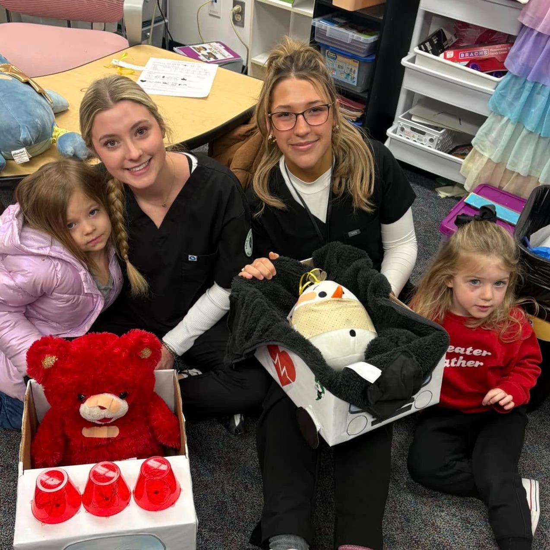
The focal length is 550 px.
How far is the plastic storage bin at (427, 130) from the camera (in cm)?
226.0
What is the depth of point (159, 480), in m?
0.912
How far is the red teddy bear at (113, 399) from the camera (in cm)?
107.1
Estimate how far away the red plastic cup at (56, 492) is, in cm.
87.8
